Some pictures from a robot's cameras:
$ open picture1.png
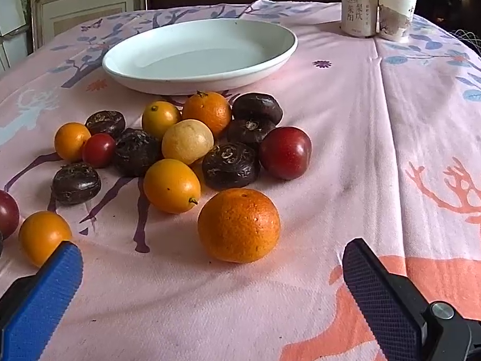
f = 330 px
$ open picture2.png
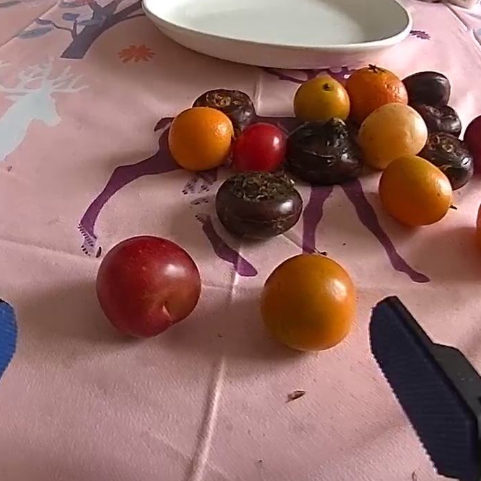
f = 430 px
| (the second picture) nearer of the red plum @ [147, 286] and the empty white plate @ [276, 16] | the red plum |
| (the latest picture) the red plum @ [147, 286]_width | 1.6 inches |
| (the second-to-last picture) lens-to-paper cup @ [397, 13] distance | 16.9 inches |
